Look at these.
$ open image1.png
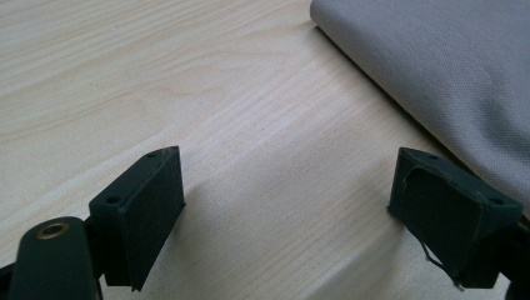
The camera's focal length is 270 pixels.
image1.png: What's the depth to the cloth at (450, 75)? 10.3 cm.
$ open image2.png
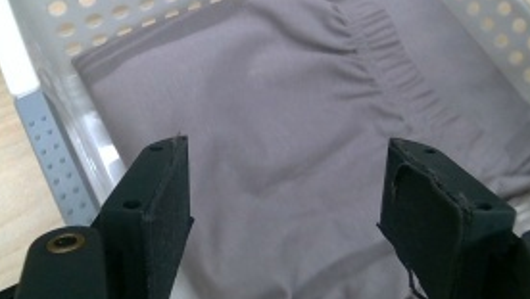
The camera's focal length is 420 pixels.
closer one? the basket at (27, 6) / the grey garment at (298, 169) The basket.
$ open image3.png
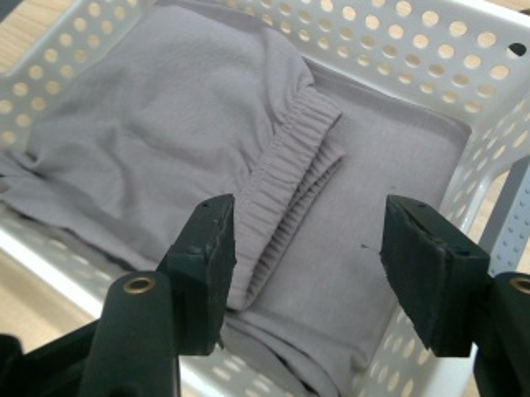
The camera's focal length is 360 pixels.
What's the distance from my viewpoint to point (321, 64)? 25.4 cm.
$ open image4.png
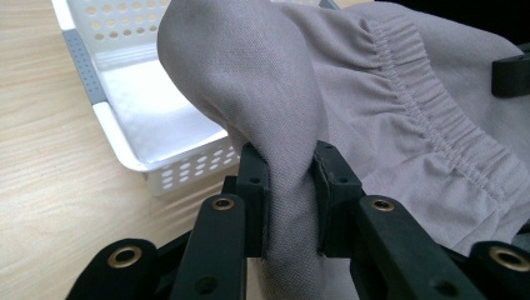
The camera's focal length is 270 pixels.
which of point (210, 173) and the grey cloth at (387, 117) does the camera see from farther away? Point (210, 173).
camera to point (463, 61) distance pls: 17.9 cm.
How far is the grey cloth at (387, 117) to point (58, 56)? 34.4 cm.
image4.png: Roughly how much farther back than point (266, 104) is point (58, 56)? 20.4 cm.
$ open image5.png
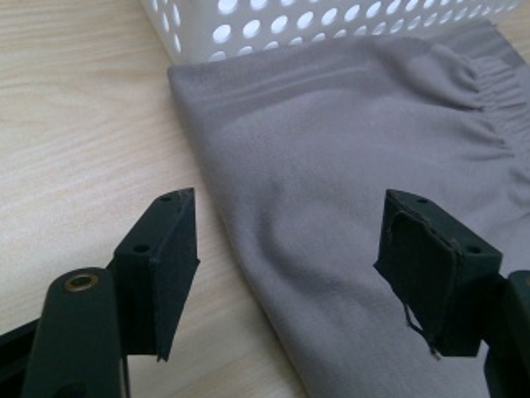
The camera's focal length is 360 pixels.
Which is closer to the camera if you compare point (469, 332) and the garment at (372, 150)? Point (469, 332).
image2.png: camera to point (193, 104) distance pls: 21.8 cm.
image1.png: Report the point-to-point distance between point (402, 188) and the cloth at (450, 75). 5.2 cm.
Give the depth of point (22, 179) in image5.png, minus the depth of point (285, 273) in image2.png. -4.4 cm.
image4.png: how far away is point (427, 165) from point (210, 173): 18.7 cm.
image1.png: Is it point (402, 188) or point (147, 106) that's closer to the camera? Point (402, 188).
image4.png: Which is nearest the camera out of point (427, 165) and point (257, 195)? Point (257, 195).
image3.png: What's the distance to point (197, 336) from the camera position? 7.5 cm.
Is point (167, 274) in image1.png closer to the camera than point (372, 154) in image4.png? Yes.
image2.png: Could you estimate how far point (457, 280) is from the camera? 7.7 cm.
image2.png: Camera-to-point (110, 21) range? 22.2 cm.
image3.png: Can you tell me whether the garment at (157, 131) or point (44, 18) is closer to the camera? The garment at (157, 131).
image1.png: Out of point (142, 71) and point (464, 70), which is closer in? Point (464, 70).
